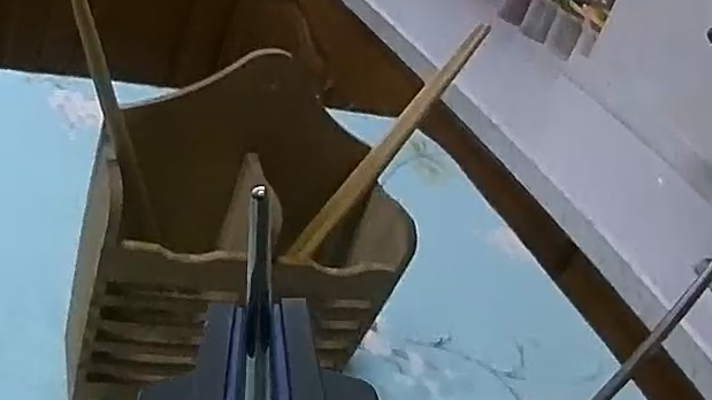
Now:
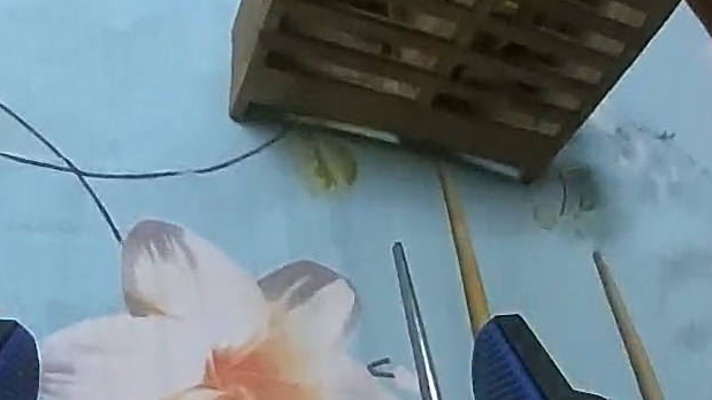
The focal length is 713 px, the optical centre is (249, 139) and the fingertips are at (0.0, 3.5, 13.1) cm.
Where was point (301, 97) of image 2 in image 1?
[120, 394]
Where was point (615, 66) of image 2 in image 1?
[355, 333]
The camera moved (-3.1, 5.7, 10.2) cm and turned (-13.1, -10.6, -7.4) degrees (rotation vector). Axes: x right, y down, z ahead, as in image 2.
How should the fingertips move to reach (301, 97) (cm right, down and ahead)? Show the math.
In image 1: (120, 394)
Lens distortion: too large to triangulate
Depth: about 26.0 cm
Right of the camera = (x - centre x) * depth / focal length = (301 - 249) * 26.0 / 713 = 1.9 cm
Down from the camera = (y - centre y) * depth / focal length = (97 - 139) * 26.0 / 713 = -1.5 cm
Offset = (right, down, depth) - fingertips = (1.9, -1.5, 26.0) - (0.0, 3.5, 13.1) = (1.9, -5.0, 12.9) cm
Between the fingers? no
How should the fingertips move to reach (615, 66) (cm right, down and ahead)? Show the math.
In image 1: (355, 333)
Lens distortion: too large to triangulate
Depth: about 24.9 cm
Right of the camera: about 14.2 cm
Down from the camera: about -2.9 cm
Offset = (right, down, depth) - fingertips = (14.2, -2.9, 24.9) - (0.0, 3.5, 13.1) = (14.2, -6.4, 11.8) cm
Between the fingers? no
